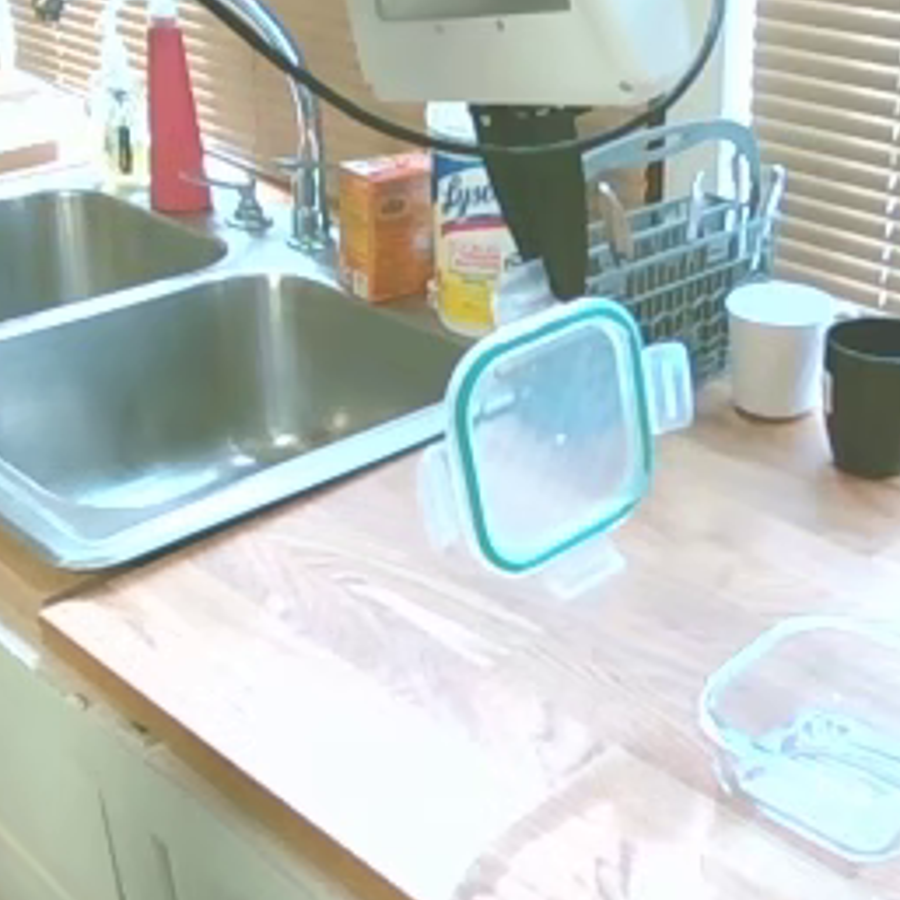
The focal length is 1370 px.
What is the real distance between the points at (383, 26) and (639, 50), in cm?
16.9
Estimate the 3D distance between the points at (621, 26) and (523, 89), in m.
0.075
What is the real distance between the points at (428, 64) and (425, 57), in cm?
0.4
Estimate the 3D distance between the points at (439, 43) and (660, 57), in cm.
12.8
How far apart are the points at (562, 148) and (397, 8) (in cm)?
10.5
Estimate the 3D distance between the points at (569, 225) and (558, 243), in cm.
1.0
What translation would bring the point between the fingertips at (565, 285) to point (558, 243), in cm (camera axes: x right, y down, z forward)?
-0.3, -1.6, -2.5
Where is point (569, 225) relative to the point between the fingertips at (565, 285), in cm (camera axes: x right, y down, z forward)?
0.2, -2.4, -2.5
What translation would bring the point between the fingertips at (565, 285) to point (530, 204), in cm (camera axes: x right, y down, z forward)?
-1.6, -3.3, -2.9
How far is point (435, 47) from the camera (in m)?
0.630
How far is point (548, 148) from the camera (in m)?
0.623
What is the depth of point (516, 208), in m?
0.655
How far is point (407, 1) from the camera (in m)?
0.634
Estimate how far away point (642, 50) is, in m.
0.544
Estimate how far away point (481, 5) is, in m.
0.595
